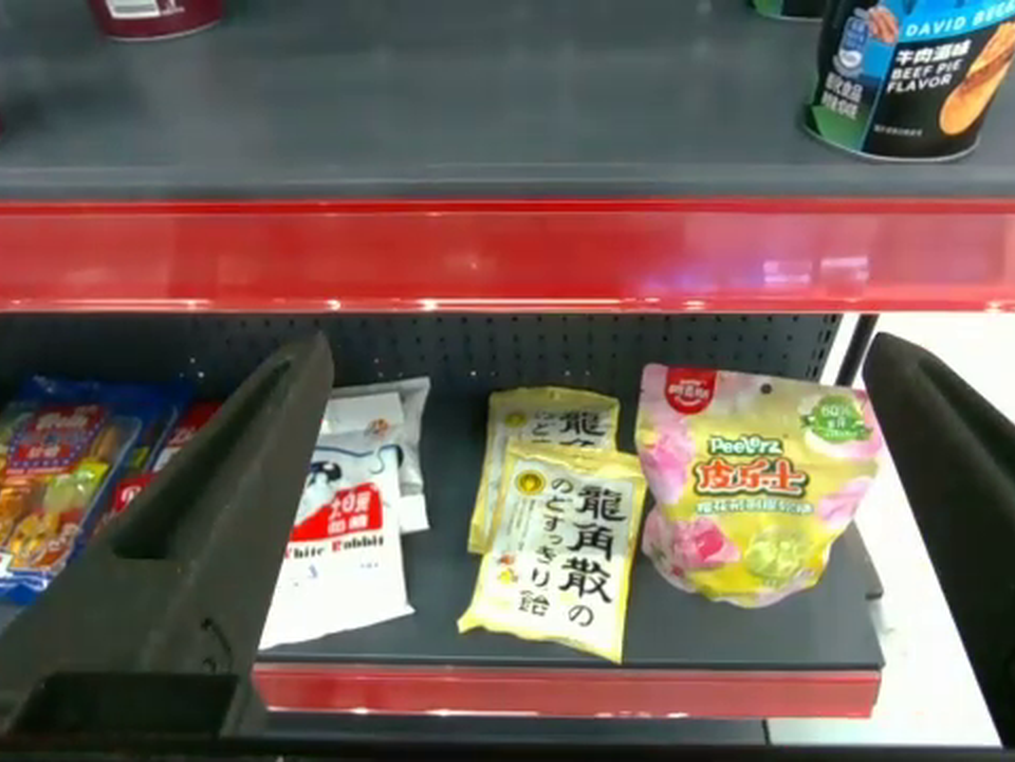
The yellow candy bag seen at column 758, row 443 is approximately 0.15 m in width.
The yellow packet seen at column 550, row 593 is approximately 0.12 m in width.
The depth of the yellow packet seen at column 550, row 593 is 0.56 m.
